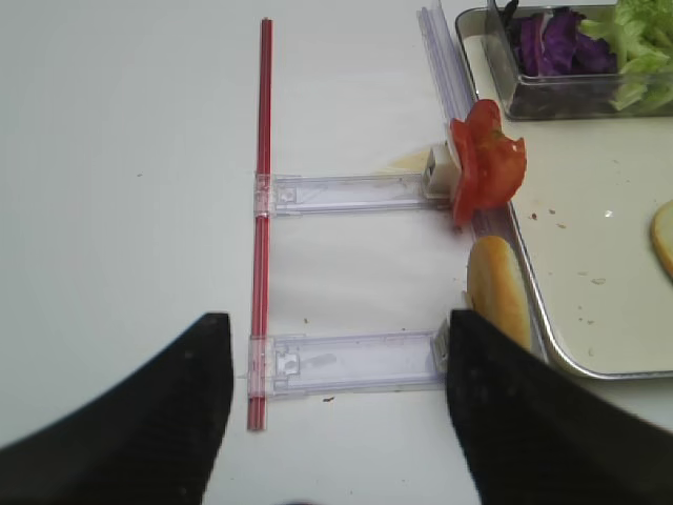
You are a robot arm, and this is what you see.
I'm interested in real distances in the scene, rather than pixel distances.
The point at (391, 382) and the point at (409, 156) sit about 19 cm from each other.
The camera's distance to the point at (391, 382) comes out to 33 cm.
Between the point at (111, 431) and the point at (417, 142), the greater distance from the camera belongs to the point at (417, 142).
